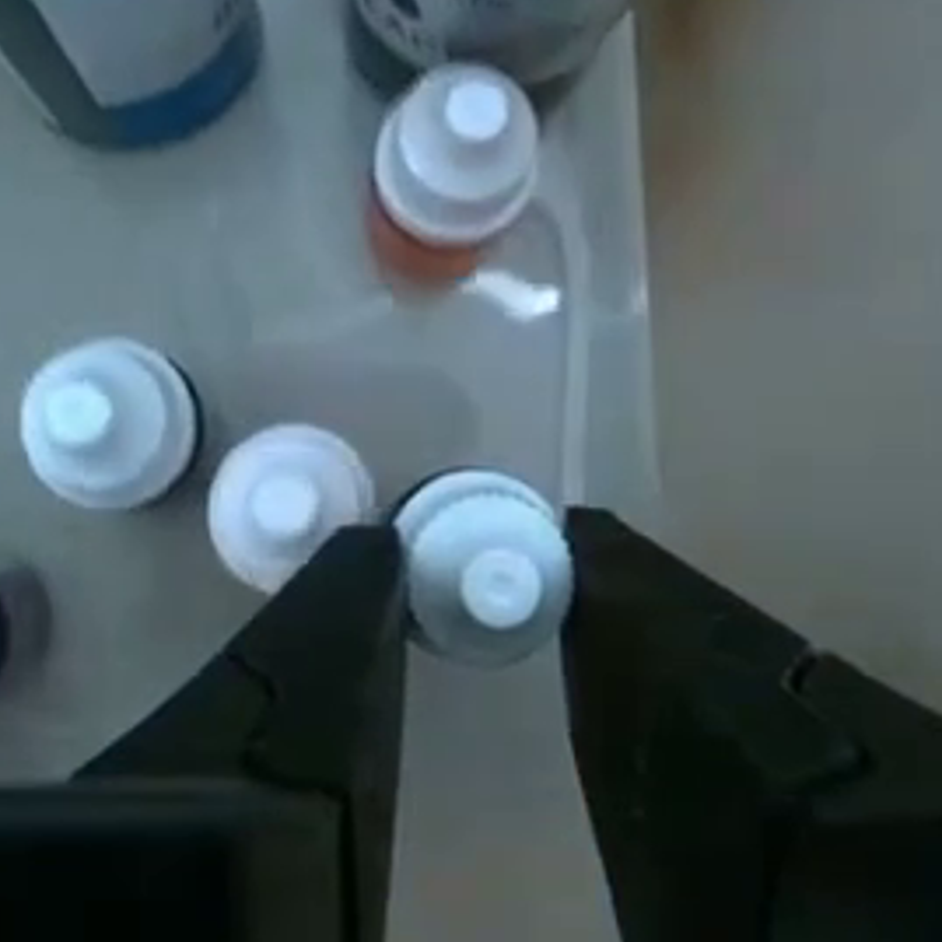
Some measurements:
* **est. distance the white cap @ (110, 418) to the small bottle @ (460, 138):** 1.8 inches
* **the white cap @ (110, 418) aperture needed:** 0.8 inches
